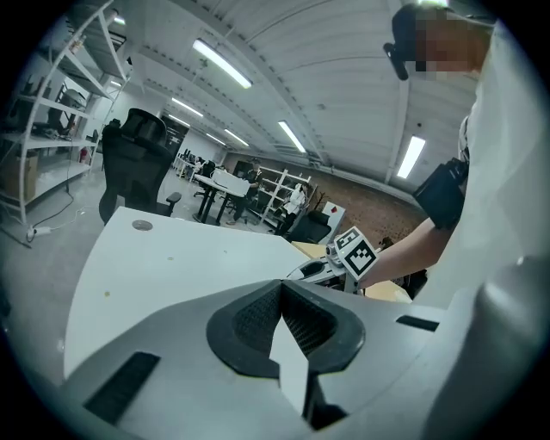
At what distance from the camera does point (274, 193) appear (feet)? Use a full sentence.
From the lens, point (274, 193) is about 14.2 feet away.
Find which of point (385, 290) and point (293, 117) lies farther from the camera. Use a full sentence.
Depth comparison of point (385, 290) and point (293, 117): the farther is point (293, 117).
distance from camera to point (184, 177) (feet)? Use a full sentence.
From where the picture was taken, point (184, 177) is about 15.5 feet away.
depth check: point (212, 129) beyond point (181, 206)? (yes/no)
yes
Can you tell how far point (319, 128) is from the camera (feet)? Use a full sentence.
Point (319, 128) is at a depth of 8.4 feet.
